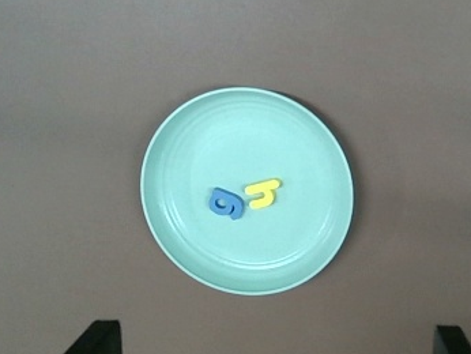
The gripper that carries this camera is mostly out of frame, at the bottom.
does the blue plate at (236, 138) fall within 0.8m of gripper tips yes
